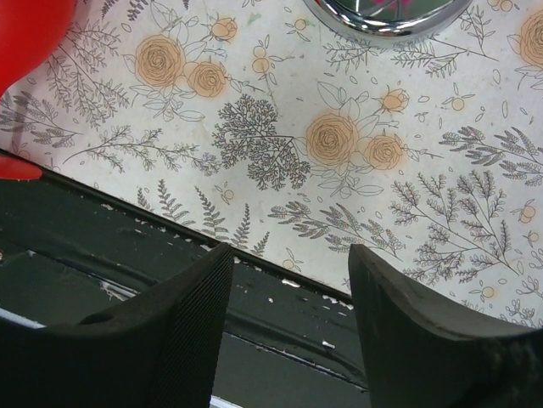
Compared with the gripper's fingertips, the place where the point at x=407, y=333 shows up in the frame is lower.
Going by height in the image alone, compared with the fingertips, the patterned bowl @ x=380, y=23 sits higher.
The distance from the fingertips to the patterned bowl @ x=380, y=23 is 19.4 cm.
